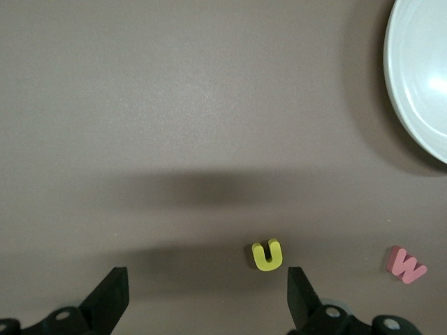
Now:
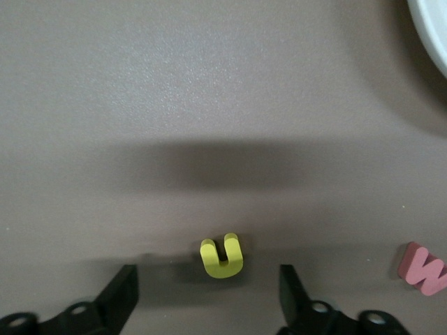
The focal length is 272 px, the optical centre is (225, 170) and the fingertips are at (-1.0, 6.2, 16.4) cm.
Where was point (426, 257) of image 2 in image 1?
[405, 256]
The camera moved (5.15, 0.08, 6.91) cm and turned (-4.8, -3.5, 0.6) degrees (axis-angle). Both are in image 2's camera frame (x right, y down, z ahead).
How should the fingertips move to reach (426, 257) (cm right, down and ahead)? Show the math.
Match in image 1: (405, 256)
Lens distortion: small
Corrected for the turn = (405, 256) rotated by (4.8, 3.5, -0.6) degrees = (426, 233)
Shift in y = 233 - 257 = -24 px
Pixels from centre = 233 - 170 = 63 px
Depth = (focal length * move down - pixels from centre * move ahead) / shift = (272 * 0.08 - 63 * 6.91) / (-24) = (21.76 - 435.33) / (-24) = -413.57 / (-24) = 17.2 cm
Right of the camera ~ 12.9 cm
Down from the camera ~ 5.6 cm
Offset = (right, down, depth) - fingertips = (12.9, 5.6, 17.2) - (-1.0, 6.2, 16.4) = (13.9, -0.6, 0.8) cm
Would the fingertips close on that exact spot? no
